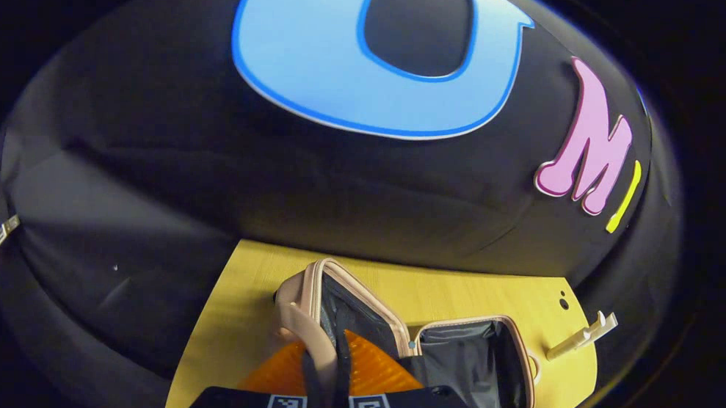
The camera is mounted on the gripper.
camera range to the yellow wooden tabletop at (227, 341) ... 273 mm
sensor-to-pixel (417, 253) distance ... 461 mm
d(pixel (417, 253), the yellow wooden tabletop at (227, 341)) ... 397 mm
camera-to-pixel (405, 97) distance ... 200 mm
pixel (279, 268) depth (from camera) ... 441 mm
farther from lens, pixel (345, 405) or pixel (186, 213) ... pixel (186, 213)
